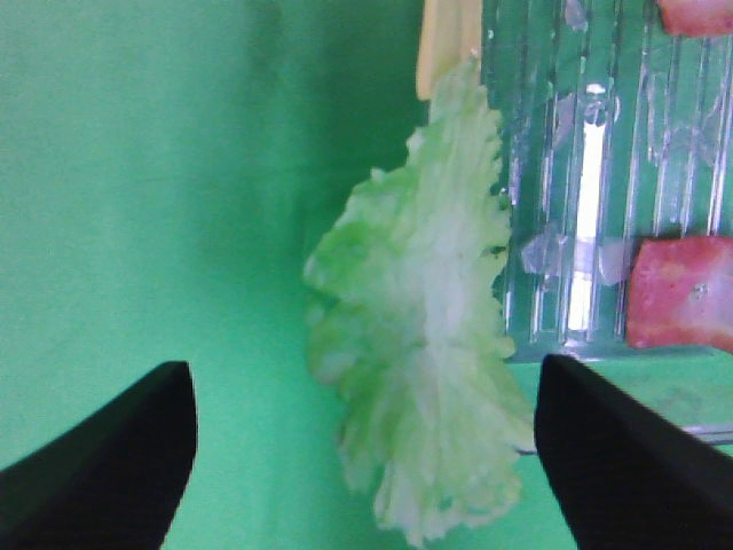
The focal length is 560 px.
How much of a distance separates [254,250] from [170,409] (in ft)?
0.325

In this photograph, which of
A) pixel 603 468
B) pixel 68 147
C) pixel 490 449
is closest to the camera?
pixel 603 468

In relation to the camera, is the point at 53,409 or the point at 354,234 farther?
the point at 53,409

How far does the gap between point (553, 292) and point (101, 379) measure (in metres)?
0.166

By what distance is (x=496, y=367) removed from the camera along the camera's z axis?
0.530ft

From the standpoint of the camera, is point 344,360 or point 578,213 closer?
point 344,360

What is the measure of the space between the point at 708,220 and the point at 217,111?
0.182 meters

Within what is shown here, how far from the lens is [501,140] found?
0.200 meters

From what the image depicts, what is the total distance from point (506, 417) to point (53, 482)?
11.6cm

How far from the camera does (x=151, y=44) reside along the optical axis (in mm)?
185

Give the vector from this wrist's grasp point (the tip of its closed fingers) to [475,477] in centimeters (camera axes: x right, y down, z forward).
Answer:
(2.8, 2.5, 2.2)

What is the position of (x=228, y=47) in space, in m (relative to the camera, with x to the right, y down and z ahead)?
(-0.045, -0.067, 0.188)

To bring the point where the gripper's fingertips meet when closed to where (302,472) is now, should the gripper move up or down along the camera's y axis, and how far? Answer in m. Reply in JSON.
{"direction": "down", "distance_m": 0.053}

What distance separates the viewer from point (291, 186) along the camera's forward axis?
7.74 inches

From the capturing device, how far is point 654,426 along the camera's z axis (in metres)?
0.089

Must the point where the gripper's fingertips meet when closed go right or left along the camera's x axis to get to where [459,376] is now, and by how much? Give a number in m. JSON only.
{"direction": "right", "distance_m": 0.025}

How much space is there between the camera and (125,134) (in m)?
0.189

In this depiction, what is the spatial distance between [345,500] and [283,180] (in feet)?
0.407

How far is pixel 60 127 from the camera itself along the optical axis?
0.612ft

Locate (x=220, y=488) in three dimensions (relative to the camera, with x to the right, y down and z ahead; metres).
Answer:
(-0.054, 0.089, 0.213)

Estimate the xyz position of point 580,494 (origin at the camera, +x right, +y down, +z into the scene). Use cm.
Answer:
(3.9, 4.4, 10.2)

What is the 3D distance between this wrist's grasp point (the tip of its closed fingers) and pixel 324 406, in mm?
96

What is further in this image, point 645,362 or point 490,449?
point 645,362

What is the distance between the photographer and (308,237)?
0.200 metres

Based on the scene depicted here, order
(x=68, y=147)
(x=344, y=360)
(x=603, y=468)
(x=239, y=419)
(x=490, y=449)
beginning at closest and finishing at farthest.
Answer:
1. (x=603, y=468)
2. (x=344, y=360)
3. (x=490, y=449)
4. (x=68, y=147)
5. (x=239, y=419)

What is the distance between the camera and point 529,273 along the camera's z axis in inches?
8.22
